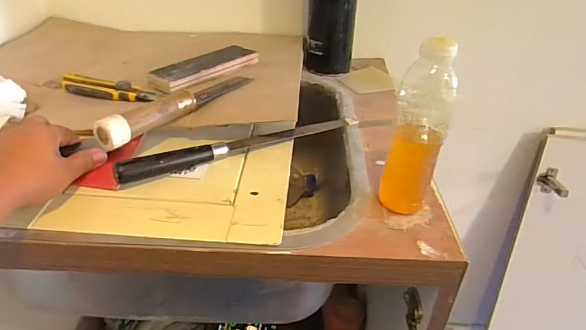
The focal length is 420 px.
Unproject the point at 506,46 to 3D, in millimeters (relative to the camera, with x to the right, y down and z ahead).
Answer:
(509, -283, 991)

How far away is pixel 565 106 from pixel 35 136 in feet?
3.17

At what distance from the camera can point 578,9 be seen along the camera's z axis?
0.92 metres

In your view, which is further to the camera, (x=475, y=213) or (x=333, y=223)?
(x=475, y=213)

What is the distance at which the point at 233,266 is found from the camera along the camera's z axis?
0.41 m

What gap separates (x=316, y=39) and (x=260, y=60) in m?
0.13

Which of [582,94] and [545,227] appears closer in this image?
[582,94]

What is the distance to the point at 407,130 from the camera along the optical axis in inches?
16.01

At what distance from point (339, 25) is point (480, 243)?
73.9 centimetres

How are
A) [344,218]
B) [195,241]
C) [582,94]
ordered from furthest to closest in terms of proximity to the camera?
[582,94] > [344,218] > [195,241]

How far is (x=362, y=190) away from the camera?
0.48 m

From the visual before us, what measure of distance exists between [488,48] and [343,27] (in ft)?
1.56

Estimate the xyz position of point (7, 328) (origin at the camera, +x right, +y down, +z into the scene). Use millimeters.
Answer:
(-459, 262, 669)

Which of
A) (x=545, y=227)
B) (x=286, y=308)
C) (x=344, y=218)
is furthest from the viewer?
(x=545, y=227)

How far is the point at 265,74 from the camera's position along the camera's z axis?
26.38 inches

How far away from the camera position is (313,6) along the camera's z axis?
74.6 cm

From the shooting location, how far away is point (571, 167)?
0.89m

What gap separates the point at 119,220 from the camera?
1.381 ft

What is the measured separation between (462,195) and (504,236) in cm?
14.8

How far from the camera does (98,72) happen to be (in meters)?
0.69

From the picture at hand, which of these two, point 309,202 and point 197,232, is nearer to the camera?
point 197,232

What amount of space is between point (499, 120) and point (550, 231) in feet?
0.93

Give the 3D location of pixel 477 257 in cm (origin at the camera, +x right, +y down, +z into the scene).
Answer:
(52.3, 26.3, 118.1)
